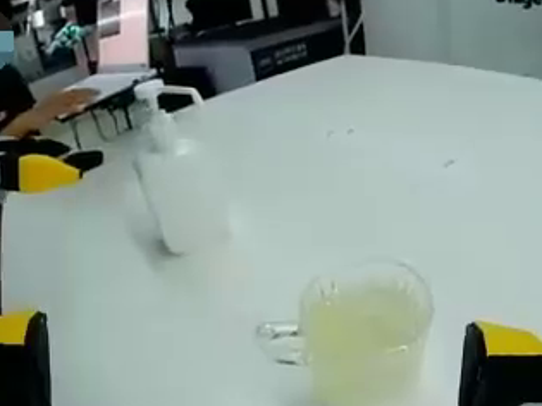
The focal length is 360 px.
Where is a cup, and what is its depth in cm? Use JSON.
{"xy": [367, 313], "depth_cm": 20.3}
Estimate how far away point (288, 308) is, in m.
0.306
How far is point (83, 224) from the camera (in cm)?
51.5
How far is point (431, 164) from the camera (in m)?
0.490
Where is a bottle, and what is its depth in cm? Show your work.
Location: (176, 169)
Opposite edges: (137, 175), (209, 157)
Size in the image = sqrt((209 - 137)^2 + (175 - 157)^2) = 74 px
True size ≈ 8.2 cm
Depth = focal length * true size / size in the image = 360 * 8.2 / 74 = 39.9 cm
